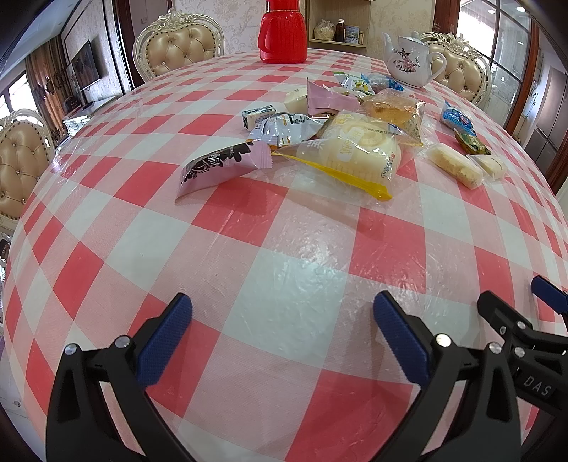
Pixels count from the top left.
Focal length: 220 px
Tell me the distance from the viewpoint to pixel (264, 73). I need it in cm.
39.9 centimeters
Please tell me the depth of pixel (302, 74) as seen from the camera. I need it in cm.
38.6 centimeters
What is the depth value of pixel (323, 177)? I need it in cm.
17.4 centimeters
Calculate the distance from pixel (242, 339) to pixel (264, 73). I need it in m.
0.511 meters
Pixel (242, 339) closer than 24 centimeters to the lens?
Yes
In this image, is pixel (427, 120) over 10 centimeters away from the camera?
Yes
